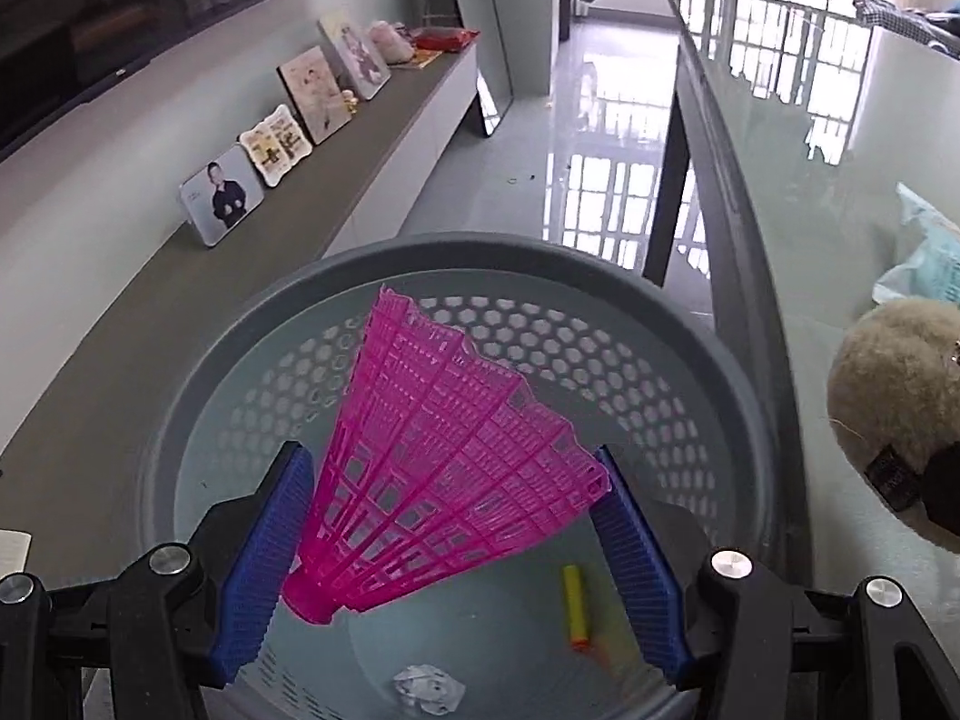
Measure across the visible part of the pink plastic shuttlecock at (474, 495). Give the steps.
Actual span ≈ 4.9 cm
Edge pixels: (329, 449), (566, 525)
Span in pixels = sqrt((566 - 329)^2 + (525 - 449)^2) = 249 px
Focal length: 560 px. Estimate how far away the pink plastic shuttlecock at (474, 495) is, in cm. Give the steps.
Distance = focal length * actual span / span in pixels = 560 * 4.9 / 249 = 11.0 cm
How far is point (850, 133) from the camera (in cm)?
36.9
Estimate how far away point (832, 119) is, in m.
0.388
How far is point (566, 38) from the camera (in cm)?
292.8
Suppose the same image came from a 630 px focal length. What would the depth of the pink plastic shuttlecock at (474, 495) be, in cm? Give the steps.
Distance = focal length * actual span / span in pixels = 630 * 4.9 / 249 = 12.4 cm
